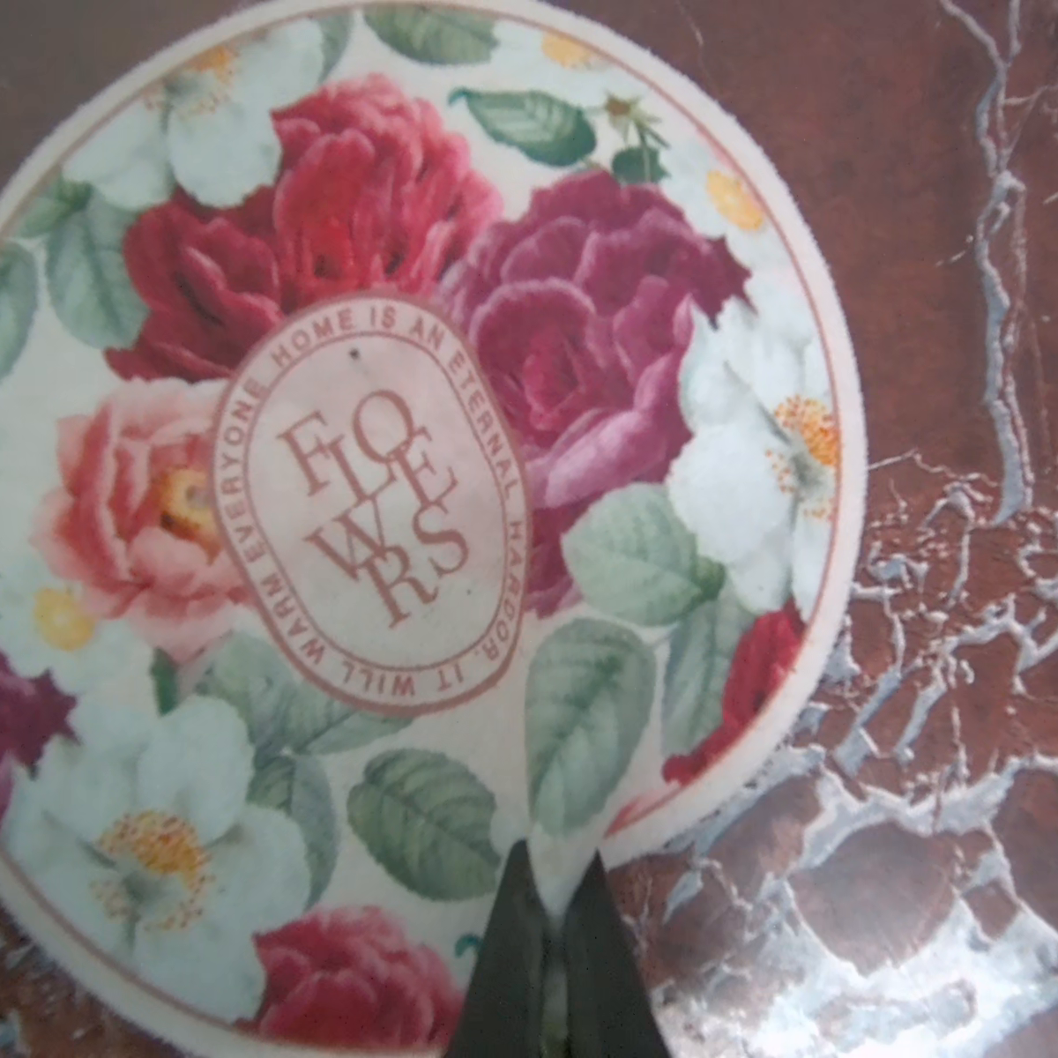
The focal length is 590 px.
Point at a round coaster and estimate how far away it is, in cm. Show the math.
Pixel: (368, 511)
Endpoints: (48, 139), (656, 846)
Apparent span = sqrt((656 - 48)**2 + (846 - 139)**2) = 932 px
True span ~ 16.0 cm
Distance = focal length * true span / apparent span = 590 * 16.0 / 932 = 10.1 cm
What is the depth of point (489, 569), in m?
0.100
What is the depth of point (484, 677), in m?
0.099
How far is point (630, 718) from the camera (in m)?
0.098
